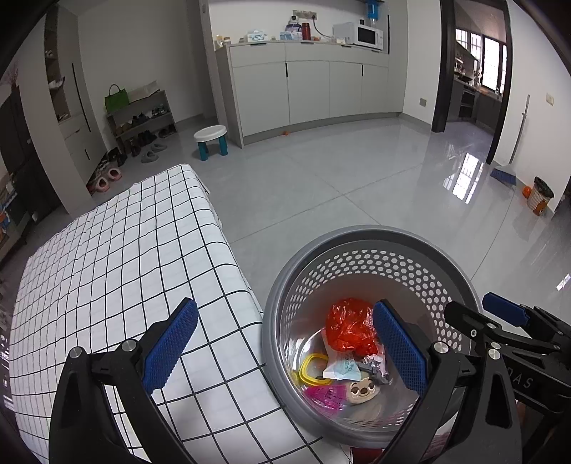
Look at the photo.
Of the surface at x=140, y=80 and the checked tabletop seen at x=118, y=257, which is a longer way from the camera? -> My answer is the surface at x=140, y=80.
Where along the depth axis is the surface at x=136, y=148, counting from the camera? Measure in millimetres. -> 1958 millimetres from the camera.
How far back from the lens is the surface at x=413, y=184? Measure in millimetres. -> Looks like 1137 millimetres.
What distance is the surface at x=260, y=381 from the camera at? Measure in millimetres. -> 178 millimetres.
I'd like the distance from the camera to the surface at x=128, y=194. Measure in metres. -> Looks like 0.442 metres.
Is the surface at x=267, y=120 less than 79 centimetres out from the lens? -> No.
